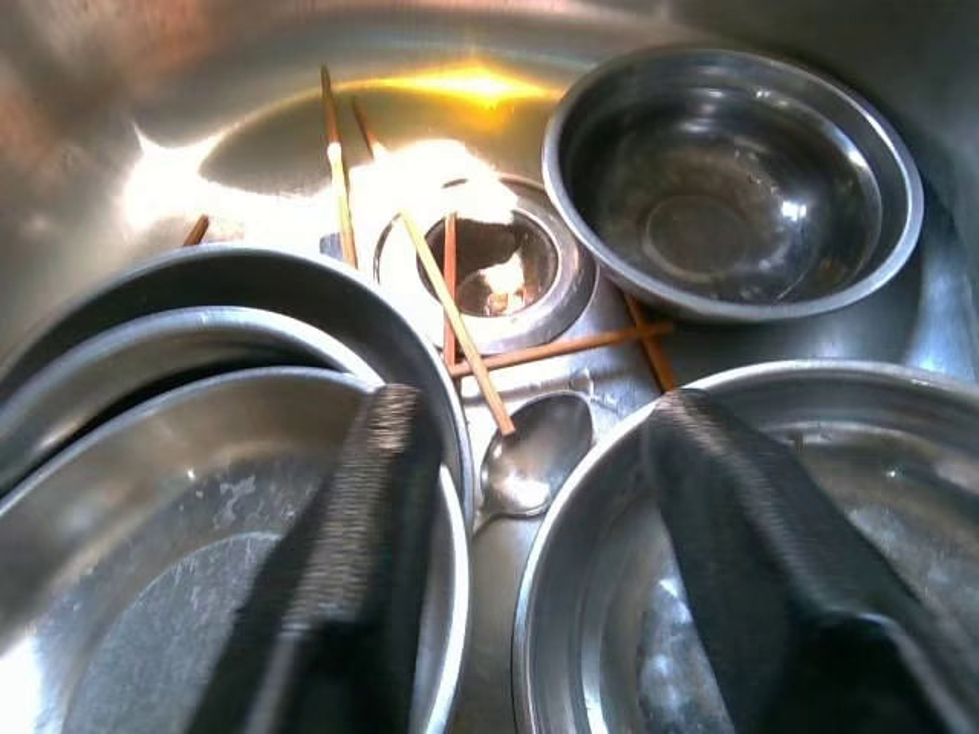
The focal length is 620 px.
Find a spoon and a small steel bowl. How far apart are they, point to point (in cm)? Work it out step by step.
Spoon: at (536, 450), depth: about 25.0 cm
Small steel bowl: at (735, 175), depth: about 30.7 cm
Offset in the image plane: about 16.5 cm
Depth offset = 30.7 - 25.0 = 5.7 cm
Total distance = sqrt(offset in the image plane^2 + depth offset^2) = sqrt(16.5^2 + 5.7^2) = 17.5 cm
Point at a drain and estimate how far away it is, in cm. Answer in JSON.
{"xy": [497, 268], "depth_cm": 31.4}
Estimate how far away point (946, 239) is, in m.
0.26
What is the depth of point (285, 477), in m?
0.20
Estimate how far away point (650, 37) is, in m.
0.32
